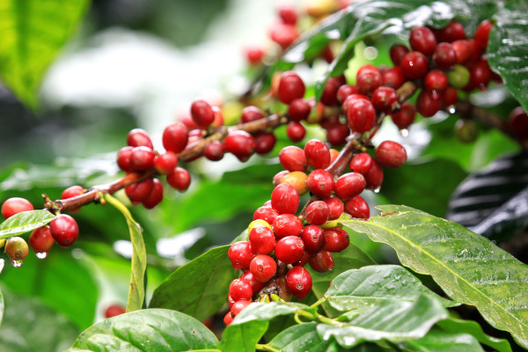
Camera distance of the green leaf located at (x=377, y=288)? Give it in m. 0.42
